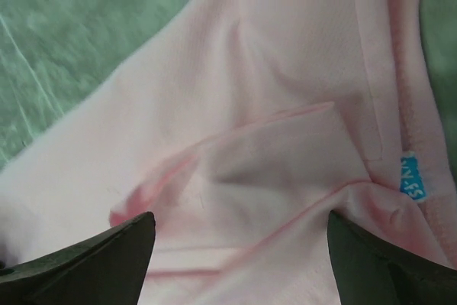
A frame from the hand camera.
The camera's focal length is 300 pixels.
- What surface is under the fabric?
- It is a green surface with some pale streaks.
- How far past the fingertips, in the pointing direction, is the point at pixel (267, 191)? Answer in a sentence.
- The along-axis distance from the fingertips to the point at pixel (267, 191) works out to 1.1 cm.
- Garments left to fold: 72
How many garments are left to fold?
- There are 72 garments left to fold.
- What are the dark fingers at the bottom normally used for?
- Gripping and holding things
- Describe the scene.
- A crumpled piece of pale pink fabric lies on a green surface. A small blue tag with white lettering is near its right side. Two dark gripper fingers reach in from the bottom of the view.
